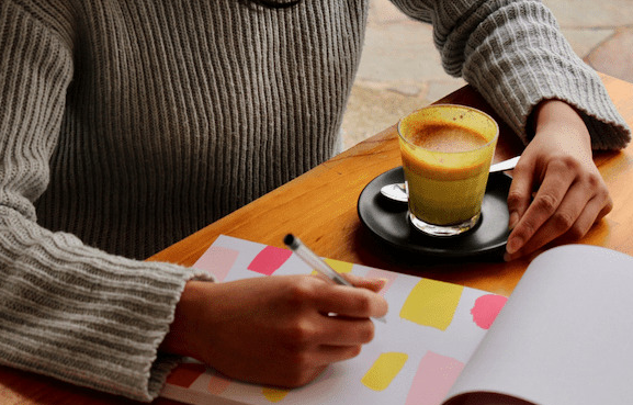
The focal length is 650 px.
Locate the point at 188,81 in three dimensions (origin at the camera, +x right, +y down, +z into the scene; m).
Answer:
(-0.17, -0.16, 0.87)

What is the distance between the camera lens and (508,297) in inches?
22.4

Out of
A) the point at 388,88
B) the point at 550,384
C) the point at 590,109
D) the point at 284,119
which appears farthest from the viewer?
the point at 388,88

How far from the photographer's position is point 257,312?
0.55 meters

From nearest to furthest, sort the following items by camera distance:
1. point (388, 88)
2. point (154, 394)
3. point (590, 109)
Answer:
point (154, 394) → point (590, 109) → point (388, 88)

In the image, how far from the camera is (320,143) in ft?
3.49

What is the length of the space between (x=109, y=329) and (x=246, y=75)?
0.45m

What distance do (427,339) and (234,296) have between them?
6.9 inches

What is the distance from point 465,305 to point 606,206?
0.76ft

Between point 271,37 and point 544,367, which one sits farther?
point 271,37

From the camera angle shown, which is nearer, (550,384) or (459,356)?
(550,384)

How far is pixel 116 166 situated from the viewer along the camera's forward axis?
3.00 ft

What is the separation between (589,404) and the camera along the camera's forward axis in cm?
41

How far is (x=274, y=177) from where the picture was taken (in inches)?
40.4

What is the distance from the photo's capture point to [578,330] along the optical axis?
18.2 inches

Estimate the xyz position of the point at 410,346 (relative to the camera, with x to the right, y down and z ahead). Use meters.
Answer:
(0.08, 0.13, 0.57)

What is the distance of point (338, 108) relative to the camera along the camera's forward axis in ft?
3.47

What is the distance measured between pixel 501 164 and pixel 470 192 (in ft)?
0.40

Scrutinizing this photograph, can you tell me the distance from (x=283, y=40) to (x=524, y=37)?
0.35 meters

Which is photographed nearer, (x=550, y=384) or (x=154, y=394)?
(x=550, y=384)

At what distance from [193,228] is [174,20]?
308 mm

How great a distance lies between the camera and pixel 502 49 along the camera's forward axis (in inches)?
36.9

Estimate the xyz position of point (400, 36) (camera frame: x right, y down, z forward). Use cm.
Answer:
(41, -81, 317)
